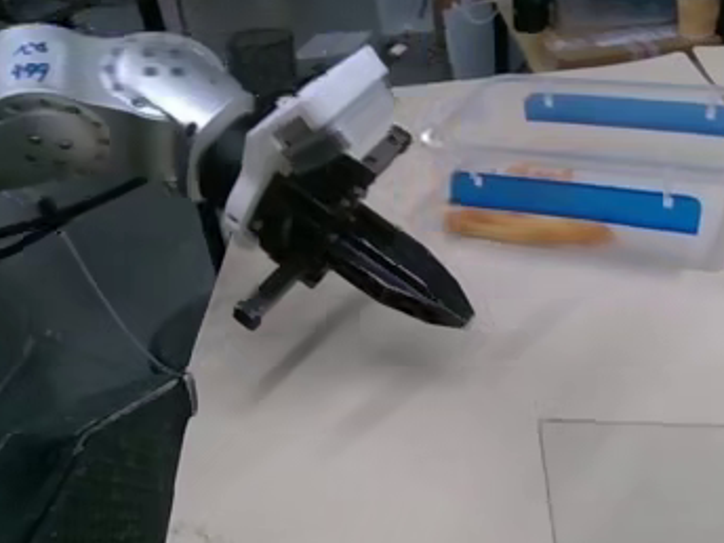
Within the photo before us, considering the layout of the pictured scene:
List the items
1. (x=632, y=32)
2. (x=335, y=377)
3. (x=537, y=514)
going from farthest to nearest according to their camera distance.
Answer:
(x=632, y=32) > (x=335, y=377) > (x=537, y=514)

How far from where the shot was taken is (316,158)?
36.4 cm

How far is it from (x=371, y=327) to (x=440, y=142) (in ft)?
0.393

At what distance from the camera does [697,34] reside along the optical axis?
3.590 feet

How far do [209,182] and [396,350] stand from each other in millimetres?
122

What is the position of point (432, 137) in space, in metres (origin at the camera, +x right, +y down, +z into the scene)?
(0.042, -0.079, 0.500)

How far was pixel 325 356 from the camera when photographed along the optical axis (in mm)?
427

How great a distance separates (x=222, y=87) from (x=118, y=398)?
0.336 m

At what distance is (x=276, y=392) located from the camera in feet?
1.334

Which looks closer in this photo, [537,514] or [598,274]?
[537,514]

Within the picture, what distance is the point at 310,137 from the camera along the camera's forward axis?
35.9cm

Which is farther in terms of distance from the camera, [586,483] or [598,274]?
[598,274]

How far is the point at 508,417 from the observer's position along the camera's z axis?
36.7 cm

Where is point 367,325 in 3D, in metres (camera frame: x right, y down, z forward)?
(0.003, 0.029, 0.446)

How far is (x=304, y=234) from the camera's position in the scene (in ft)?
1.267

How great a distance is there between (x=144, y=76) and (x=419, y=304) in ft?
0.531

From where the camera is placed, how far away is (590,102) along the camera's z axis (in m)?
0.545

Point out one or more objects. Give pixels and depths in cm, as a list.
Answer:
- container [598,165]: 44.1 cm
